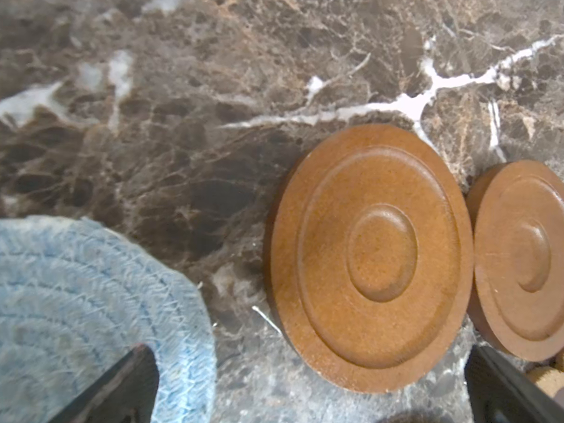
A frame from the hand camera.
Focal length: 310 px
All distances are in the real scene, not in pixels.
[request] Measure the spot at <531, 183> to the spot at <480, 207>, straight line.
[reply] 50 mm
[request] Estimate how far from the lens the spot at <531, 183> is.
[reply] 177 mm
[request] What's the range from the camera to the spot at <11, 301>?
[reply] 101 mm
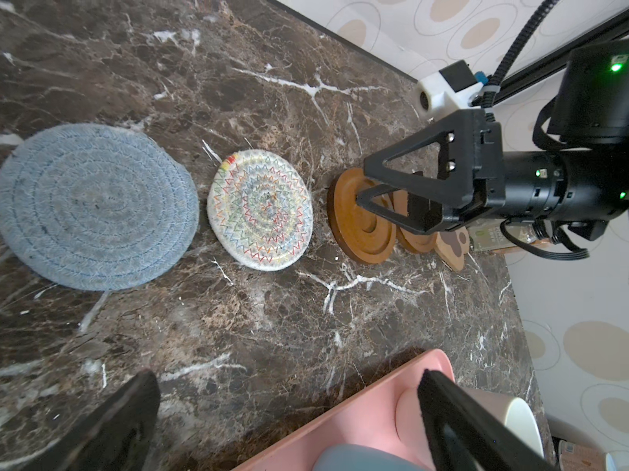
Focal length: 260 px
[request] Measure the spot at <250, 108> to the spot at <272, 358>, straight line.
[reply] 218 mm
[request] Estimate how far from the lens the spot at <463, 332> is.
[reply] 430 mm
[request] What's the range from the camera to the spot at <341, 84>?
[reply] 361 mm
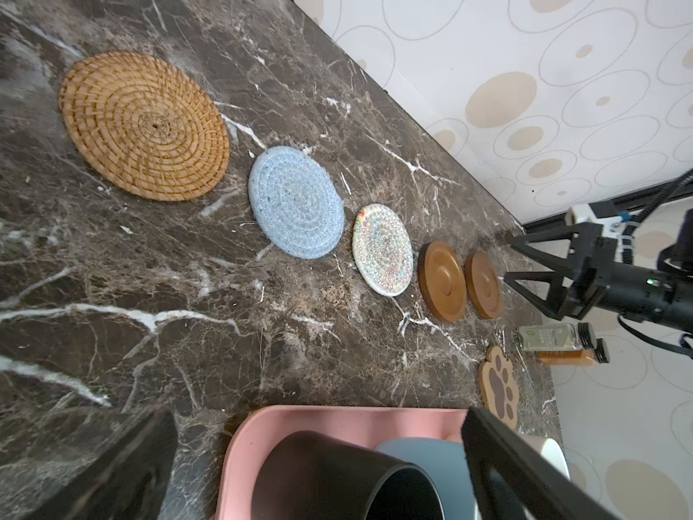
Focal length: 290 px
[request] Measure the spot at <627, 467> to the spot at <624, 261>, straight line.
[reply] 473 mm
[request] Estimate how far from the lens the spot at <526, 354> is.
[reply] 606 mm
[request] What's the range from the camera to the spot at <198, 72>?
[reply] 237 mm
